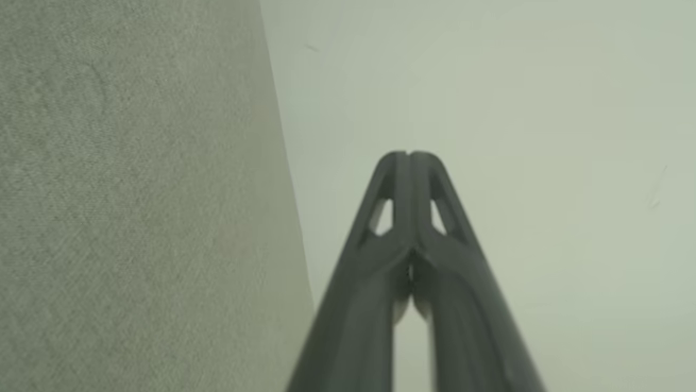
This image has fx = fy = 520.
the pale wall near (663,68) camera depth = 53.0 cm
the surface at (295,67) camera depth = 62.7 cm
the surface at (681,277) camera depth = 68.1 cm
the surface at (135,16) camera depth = 23.2 cm
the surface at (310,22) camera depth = 59.3 cm
